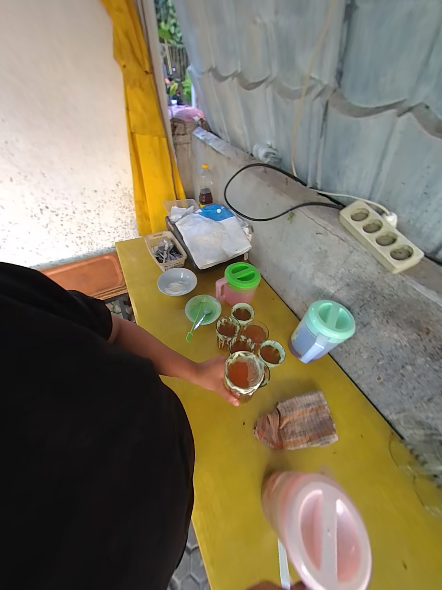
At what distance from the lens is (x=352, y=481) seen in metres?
0.505

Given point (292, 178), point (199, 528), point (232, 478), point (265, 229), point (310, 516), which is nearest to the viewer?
point (310, 516)

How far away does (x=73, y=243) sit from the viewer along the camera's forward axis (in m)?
1.346

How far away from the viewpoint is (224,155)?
90.9 cm

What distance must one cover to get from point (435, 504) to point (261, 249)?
915mm

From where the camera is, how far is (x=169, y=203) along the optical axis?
1.069m

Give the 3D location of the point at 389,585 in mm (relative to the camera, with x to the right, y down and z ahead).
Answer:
(355, 612, 402)

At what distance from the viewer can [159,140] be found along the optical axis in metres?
1.012

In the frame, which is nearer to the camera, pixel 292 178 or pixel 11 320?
pixel 11 320

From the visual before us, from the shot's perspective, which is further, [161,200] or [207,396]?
[161,200]

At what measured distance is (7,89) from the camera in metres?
0.817

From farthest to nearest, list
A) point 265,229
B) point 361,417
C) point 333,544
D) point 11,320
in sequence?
point 265,229, point 361,417, point 333,544, point 11,320

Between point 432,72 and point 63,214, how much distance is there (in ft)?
5.241

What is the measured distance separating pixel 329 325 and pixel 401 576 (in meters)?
0.539

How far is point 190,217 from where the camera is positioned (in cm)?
99.6

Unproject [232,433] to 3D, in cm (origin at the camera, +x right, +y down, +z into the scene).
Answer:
(3.4, 39.5, 54.5)

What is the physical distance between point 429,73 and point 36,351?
74.0cm

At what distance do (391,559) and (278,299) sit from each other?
2.428 feet

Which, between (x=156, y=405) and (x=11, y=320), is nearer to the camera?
(x=11, y=320)

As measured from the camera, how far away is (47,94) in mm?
859

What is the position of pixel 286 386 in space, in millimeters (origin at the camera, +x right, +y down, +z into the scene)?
(219, 304, 635)

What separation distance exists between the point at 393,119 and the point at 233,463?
858mm

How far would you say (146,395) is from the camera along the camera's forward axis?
29.4cm
